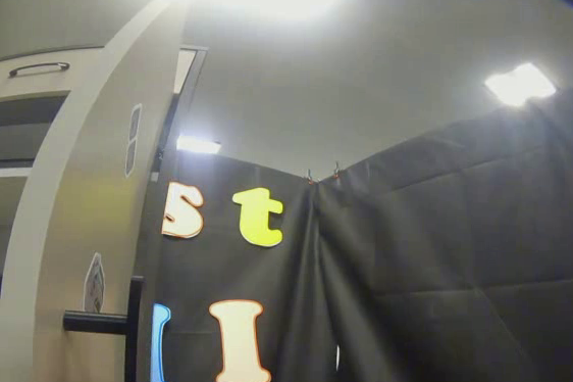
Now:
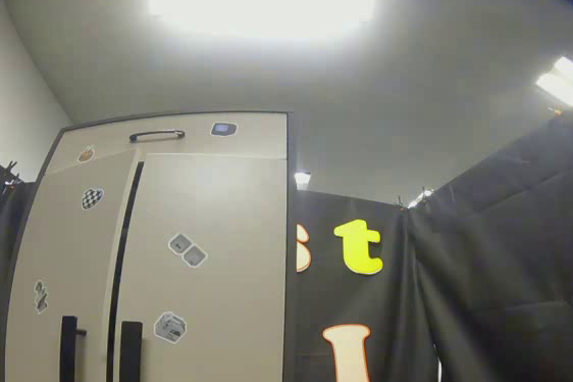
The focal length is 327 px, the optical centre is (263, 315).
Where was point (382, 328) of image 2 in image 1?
[276, 306]
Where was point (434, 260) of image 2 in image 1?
[339, 237]
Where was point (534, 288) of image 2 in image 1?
[457, 272]
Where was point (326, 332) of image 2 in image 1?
[213, 307]
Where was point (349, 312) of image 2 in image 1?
[240, 286]
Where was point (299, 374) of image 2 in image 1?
[177, 353]
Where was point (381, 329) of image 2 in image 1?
[275, 307]
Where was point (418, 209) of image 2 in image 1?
[328, 183]
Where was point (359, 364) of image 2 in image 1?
[249, 345]
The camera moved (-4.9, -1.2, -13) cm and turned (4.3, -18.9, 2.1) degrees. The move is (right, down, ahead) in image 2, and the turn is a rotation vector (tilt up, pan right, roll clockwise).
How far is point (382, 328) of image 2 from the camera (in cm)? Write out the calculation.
Same point in image 1: (276, 306)
Lens distortion: too large to triangulate
Depth by eye ≈ 113.1 cm
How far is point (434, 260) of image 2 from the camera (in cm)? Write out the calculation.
Same point in image 1: (339, 237)
Lens distortion: too large to triangulate
Depth by eye ≈ 111.0 cm
